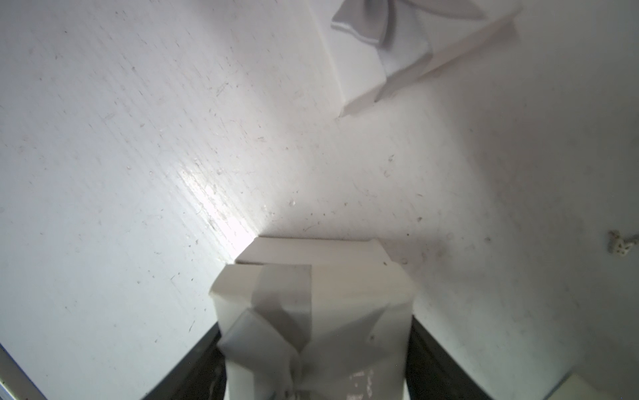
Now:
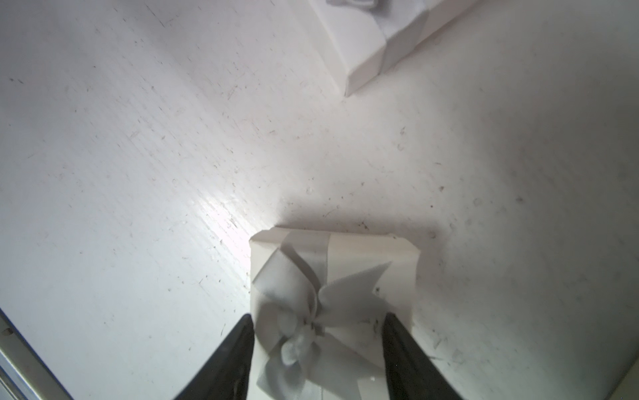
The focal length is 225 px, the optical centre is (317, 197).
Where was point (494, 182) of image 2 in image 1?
[468, 220]
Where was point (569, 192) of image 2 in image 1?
[531, 238]
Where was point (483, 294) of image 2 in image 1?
[442, 319]
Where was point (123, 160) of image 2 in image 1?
[95, 142]
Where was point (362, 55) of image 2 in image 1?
[360, 87]
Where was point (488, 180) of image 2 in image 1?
[463, 217]
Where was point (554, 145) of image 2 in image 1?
[527, 194]
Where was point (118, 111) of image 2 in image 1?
[92, 88]
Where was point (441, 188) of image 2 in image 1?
[419, 219]
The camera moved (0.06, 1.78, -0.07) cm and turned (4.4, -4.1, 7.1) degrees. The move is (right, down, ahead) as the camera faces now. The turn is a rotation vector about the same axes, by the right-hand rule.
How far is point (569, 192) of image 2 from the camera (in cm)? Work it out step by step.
Same point in image 1: (531, 238)
Lens distortion: small
With the camera's turn undone = (531, 238) rotated by (-4.4, 4.1, -7.1) degrees = (572, 229)
Parallax in y = 229 - 192 = 37 px
Pixels from centre = 229 - 197 = 32 px
Depth = (focal length * move down - pixels from centre * move ahead) / parallax = (225 * 1.78 - 32 * (-0.07)) / 37 = (400.5 - (-2.24)) / 37 = 402.74 / 37 = 10.9 cm
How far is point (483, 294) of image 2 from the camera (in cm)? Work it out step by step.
Same point in image 1: (442, 319)
Lens distortion: small, but non-square pixels can throw off triangulation
Estimated depth ~ 12.6 cm
